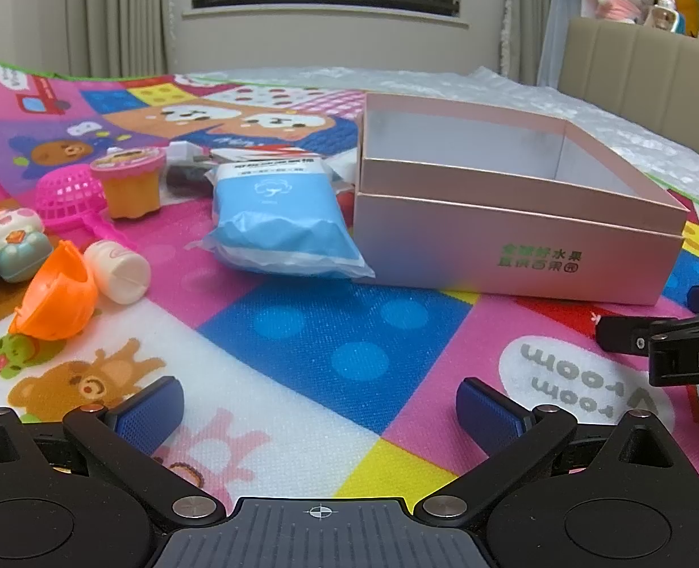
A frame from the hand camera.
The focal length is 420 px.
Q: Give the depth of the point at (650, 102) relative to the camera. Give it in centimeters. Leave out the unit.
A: 96.3
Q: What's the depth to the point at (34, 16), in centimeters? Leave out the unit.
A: 101.3
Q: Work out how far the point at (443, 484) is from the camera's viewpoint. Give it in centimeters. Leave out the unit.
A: 12.2
